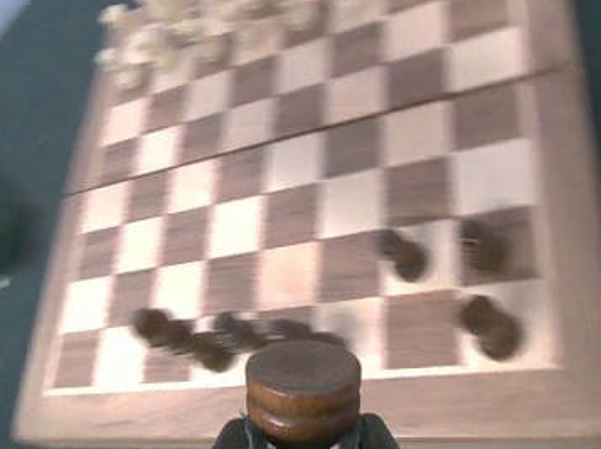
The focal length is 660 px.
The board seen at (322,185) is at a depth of thirty centimetres.
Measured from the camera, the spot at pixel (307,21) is thirty-five centimetres away.
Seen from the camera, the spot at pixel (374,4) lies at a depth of thirty-four centimetres.
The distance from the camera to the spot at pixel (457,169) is twenty-seven centimetres.
